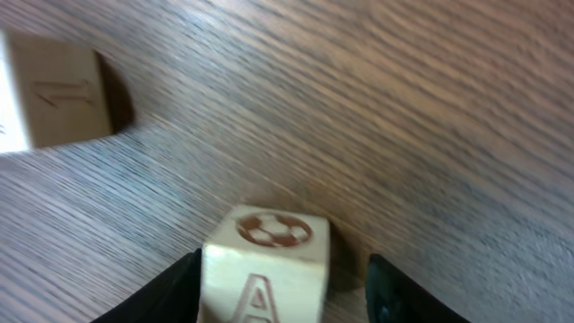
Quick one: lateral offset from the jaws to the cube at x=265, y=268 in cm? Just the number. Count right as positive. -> -0.4
